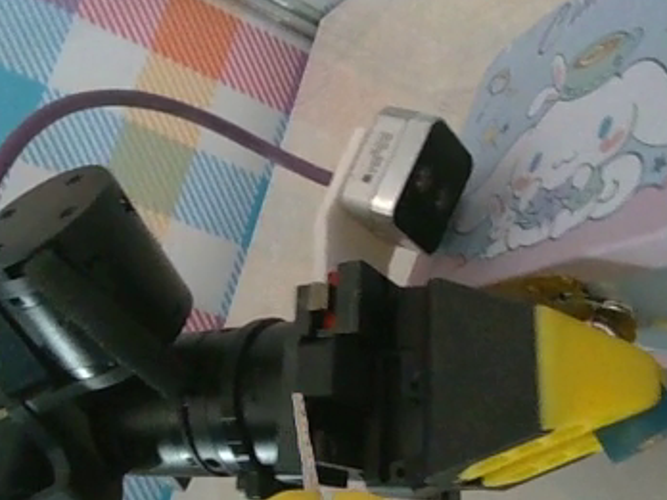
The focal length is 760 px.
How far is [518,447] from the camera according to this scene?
214 mm

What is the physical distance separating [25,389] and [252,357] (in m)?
0.080

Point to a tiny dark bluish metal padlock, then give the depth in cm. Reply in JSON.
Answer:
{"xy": [646, 424], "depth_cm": 21.5}

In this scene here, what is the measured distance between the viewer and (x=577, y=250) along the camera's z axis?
0.209 metres

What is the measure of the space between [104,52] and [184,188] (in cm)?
17.5

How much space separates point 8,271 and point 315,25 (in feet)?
2.491

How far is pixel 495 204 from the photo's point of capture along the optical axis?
264mm

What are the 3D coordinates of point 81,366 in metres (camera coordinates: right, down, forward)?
(-0.085, 0.039, 0.250)

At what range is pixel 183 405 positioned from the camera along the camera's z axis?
0.867 ft

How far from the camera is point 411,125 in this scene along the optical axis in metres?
0.263

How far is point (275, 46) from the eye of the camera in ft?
3.052

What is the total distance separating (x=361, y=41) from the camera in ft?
2.391

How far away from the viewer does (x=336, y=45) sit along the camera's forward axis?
2.592 ft

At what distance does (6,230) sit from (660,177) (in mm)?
201

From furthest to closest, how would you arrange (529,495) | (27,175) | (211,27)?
(211,27), (27,175), (529,495)

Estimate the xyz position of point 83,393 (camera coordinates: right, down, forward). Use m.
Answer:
(-0.094, 0.054, 0.281)

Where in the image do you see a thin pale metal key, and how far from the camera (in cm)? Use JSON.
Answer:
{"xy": [307, 449], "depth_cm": 21.1}

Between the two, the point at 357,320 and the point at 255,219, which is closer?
the point at 357,320

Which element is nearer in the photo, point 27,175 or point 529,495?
point 529,495
